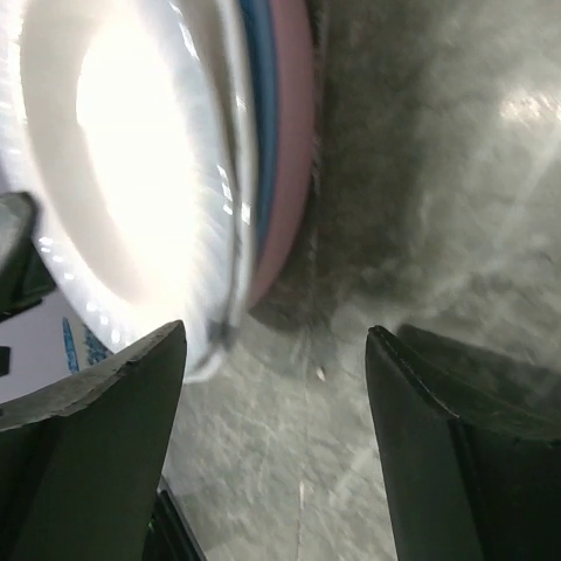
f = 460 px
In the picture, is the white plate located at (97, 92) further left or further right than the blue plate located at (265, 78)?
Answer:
Left
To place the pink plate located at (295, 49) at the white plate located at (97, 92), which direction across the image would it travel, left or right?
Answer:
Left
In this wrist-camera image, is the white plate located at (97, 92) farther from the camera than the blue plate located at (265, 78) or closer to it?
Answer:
Farther
